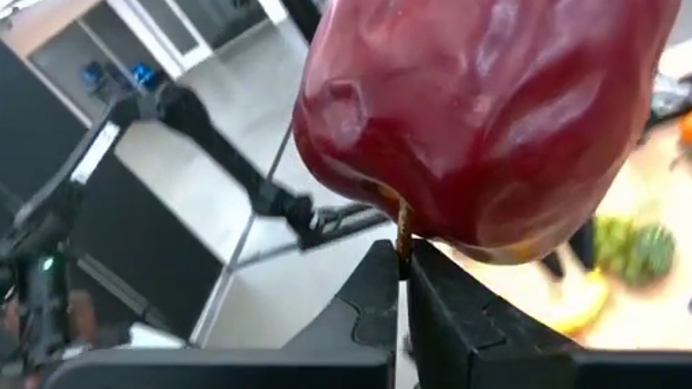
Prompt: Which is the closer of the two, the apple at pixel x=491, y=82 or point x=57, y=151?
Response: The apple at pixel x=491, y=82, I think.

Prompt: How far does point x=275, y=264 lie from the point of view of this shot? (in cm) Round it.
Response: Around 242 centimetres.

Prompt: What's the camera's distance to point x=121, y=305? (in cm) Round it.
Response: Close to 197 centimetres.

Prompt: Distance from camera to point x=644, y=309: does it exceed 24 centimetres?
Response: Yes.

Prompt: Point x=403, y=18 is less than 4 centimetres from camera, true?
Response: No.

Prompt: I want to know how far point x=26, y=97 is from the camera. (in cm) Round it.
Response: It's about 179 centimetres away.

